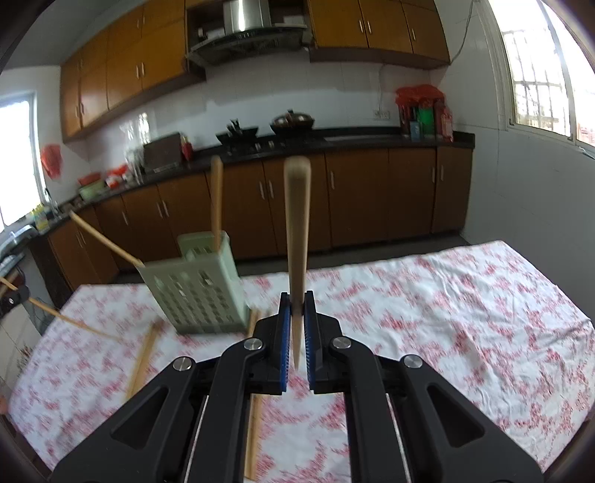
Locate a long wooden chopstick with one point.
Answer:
(298, 230)

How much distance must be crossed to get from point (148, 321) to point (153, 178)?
1434 mm

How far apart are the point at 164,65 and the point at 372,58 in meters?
1.609

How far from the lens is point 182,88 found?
1469 millimetres

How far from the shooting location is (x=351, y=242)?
1.592 meters

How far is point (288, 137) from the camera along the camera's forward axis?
1489 millimetres

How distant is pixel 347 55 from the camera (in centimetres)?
130.6

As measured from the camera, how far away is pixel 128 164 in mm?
1671

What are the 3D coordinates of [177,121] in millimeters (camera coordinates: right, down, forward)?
(-1059, -1062, 1635)

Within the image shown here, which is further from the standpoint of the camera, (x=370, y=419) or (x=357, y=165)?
(x=357, y=165)

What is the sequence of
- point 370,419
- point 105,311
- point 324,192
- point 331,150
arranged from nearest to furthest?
point 370,419, point 105,311, point 331,150, point 324,192

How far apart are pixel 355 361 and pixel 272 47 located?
194.7cm

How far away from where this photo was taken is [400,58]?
1263 millimetres

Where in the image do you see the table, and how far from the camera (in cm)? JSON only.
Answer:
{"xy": [465, 297], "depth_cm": 31.5}

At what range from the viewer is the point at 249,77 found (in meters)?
1.507

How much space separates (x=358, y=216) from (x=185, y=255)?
4.371 feet

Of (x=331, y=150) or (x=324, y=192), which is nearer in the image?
(x=331, y=150)

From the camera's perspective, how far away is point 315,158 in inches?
51.81

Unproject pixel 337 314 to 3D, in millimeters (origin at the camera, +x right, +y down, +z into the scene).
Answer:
(63, 114, 341)
